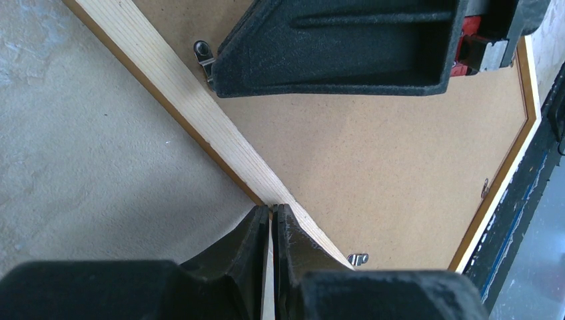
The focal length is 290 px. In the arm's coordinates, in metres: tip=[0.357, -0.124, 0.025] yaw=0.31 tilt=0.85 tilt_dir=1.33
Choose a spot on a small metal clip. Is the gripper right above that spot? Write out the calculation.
Small metal clip: at (202, 53)
Where the gripper would land: (256, 203)
Gap right in the image ≈ -0.033 m
Gap up in the image ≈ 0.076 m
Image right, in the arm's axes = (cos(yaw), sin(yaw)) = (cos(0.31), sin(0.31)) = (0.952, 0.305)
Image up, in the arm's axes = (-sin(yaw), cos(yaw)) = (-0.305, 0.952)
Move = gap right · image right + gap up · image up = -0.033 · (0.952, 0.305) + 0.076 · (-0.305, 0.952) = (-0.055, 0.062) m
Target = tip + move = (0.357, -0.124) + (-0.055, 0.062) = (0.302, -0.062) m
Length of the move = √((-0.055)² + 0.062²) = 0.083 m
Lined up (within 0.02 m)? 0.083 ≥ 0.02, so no
